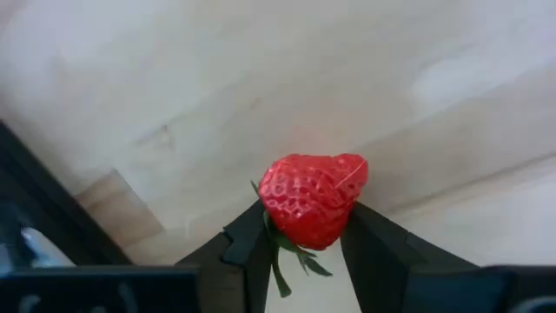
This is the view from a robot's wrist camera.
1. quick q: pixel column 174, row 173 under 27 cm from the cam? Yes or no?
yes
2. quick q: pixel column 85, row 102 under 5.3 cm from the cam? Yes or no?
no
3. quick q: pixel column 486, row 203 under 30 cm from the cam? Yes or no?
yes
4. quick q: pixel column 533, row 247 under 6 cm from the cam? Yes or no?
no
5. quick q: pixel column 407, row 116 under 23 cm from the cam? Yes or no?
yes
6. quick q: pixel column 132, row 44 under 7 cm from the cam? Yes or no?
no
